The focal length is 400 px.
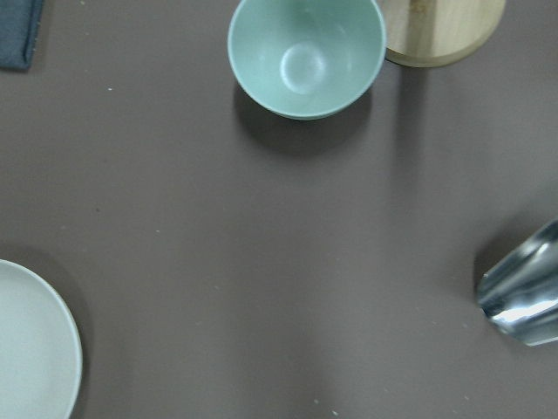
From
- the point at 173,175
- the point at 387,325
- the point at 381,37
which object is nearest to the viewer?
the point at 381,37

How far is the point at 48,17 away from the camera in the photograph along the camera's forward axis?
1.419 ft

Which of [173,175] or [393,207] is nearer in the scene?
[393,207]

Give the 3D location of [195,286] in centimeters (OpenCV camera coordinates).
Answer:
(-8.2, 7.6, 39.2)

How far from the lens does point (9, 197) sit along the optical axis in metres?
0.421

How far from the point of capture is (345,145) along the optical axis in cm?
38.8

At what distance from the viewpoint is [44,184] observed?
0.417 metres

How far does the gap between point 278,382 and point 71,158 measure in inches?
12.04

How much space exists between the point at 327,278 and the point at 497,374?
6.71 inches

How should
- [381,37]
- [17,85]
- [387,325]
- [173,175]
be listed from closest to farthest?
[381,37], [387,325], [173,175], [17,85]

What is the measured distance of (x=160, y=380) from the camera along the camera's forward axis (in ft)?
1.273

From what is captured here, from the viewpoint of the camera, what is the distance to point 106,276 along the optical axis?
40.3cm

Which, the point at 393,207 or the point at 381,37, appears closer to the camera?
the point at 381,37

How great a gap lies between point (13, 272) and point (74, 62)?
0.225 metres

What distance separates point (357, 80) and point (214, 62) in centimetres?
14.8

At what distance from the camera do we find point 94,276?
1.326 ft

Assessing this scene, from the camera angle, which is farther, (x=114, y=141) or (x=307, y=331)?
(x=114, y=141)

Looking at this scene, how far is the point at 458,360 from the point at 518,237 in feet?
0.405

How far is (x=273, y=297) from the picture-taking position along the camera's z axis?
1.257 ft

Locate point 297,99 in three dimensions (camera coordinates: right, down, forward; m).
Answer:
(0.017, -0.104, 0.386)

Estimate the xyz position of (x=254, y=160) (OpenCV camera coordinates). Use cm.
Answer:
(-2.6, -4.7, 39.6)

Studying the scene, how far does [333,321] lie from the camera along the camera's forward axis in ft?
1.232

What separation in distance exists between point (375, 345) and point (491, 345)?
0.334 ft
